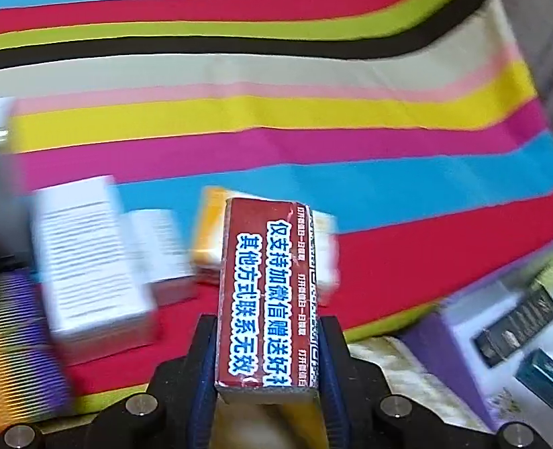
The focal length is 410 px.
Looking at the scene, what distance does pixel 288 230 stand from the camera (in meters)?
0.121

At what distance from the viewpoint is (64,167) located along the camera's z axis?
24.2 cm

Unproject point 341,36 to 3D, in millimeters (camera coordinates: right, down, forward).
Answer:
(83, -236, 478)

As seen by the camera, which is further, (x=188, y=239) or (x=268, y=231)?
(x=188, y=239)

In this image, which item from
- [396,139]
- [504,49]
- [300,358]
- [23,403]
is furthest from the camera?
[504,49]

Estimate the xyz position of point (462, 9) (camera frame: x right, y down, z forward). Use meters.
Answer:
(0.239, -0.273, 0.437)

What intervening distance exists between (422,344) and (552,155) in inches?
12.25

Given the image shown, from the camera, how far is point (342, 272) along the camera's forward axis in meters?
0.244

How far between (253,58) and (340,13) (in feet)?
0.627

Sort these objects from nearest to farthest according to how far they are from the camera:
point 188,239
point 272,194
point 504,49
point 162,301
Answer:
point 162,301, point 188,239, point 272,194, point 504,49

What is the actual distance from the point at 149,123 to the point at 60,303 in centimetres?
17.6

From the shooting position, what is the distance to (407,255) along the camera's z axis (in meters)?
0.268

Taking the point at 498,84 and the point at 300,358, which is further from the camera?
the point at 498,84

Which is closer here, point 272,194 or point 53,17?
point 272,194

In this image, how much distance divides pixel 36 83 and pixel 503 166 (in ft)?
1.505

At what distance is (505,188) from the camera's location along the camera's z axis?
363 millimetres

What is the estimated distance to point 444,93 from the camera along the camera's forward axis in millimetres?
448

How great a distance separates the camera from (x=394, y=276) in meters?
0.252

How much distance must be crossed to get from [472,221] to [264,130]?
0.606ft

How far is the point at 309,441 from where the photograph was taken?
0.143 metres

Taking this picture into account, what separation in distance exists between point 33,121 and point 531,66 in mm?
1067

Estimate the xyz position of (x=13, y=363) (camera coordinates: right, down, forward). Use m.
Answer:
(-0.101, 0.054, 0.129)

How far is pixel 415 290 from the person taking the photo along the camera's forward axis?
0.249 metres
